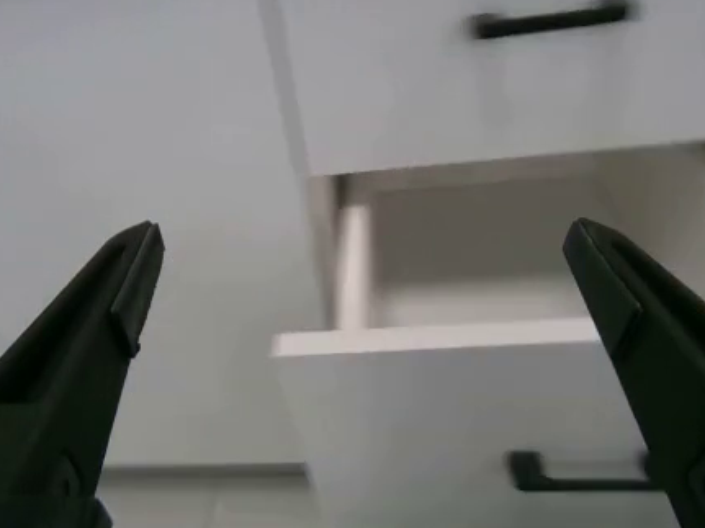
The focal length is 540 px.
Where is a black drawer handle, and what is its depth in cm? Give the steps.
Position in the image: (612, 8)
Edges: (470, 29), (635, 7)
Apparent span = √((635 − 470)² + (29 − 7)²) = 166 px
Real span ≈ 10.4 cm
Distance from the camera = focal length × real span / apparent span = 540 × 10.4 / 166 = 33.8 cm
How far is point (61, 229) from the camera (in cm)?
48.7
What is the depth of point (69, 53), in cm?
39.0
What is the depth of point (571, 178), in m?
0.661
